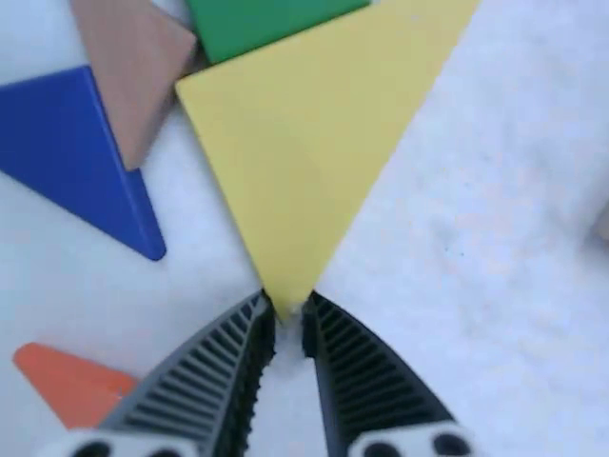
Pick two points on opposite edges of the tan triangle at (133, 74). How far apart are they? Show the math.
Physical size ≈ 2.3 cm
Opposite edges: (97, 86), (195, 54)
Apparent size = √((195 - 97)² + (86 - 54)²) = 103 px
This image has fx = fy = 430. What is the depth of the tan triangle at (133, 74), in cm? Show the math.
Distance from the camera = focal length · physical size / apparent size = 430 · 2.3 / 103 = 9.6 cm
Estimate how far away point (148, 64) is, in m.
0.095
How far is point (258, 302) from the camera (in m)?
0.112
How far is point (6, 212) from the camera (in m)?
0.116
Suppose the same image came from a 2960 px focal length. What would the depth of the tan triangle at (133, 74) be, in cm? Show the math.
Distance from the camera = focal length · physical size / apparent size = 2960 · 2.3 / 103 = 66.1 cm
